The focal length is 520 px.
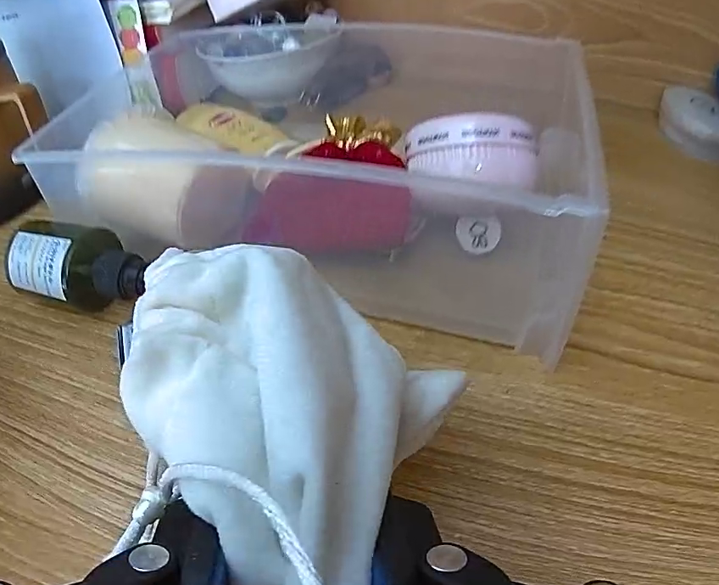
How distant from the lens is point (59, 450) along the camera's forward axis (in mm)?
180

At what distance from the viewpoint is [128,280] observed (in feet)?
0.692

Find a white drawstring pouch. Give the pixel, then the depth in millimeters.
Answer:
(265, 378), 92 millimeters

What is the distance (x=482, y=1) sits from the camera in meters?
0.343

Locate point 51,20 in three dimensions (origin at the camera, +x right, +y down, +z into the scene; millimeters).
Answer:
(-219, -209, 301)

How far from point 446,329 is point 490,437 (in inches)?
1.96

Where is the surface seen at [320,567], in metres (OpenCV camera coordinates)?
(-0.005, 0.042, 0.073)

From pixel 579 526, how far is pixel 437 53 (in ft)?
0.811

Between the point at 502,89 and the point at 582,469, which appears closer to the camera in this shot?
the point at 582,469

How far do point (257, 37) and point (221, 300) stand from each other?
25.8 cm

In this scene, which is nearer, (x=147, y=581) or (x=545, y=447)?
(x=147, y=581)

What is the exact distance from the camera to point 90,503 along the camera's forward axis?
0.164 meters

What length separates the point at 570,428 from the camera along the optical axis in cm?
18.0

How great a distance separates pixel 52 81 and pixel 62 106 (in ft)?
0.080

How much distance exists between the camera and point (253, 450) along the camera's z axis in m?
0.086

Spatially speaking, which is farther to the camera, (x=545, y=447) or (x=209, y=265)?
(x=545, y=447)

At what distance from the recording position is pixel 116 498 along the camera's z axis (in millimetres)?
166

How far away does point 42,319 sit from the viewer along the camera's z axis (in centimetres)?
23.4
